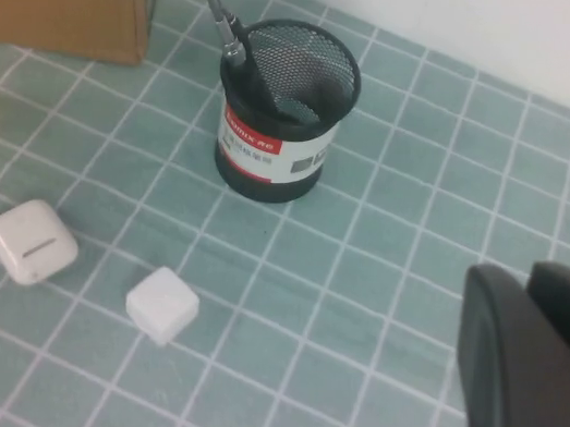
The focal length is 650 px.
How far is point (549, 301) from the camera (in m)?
0.100
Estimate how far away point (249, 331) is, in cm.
47.9
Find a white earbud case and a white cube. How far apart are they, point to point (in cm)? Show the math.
White earbud case: at (31, 240), depth ≈ 44.8 cm
White cube: at (162, 303), depth ≈ 44.6 cm
Gap across the image ≈ 9.9 cm
Depth gap = 44.8 − 44.6 = 0.2 cm
Distance = √(gap across the image² + depth gap²) = √(9.9² + 0.2²) = 9.9 cm
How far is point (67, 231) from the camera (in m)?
0.465
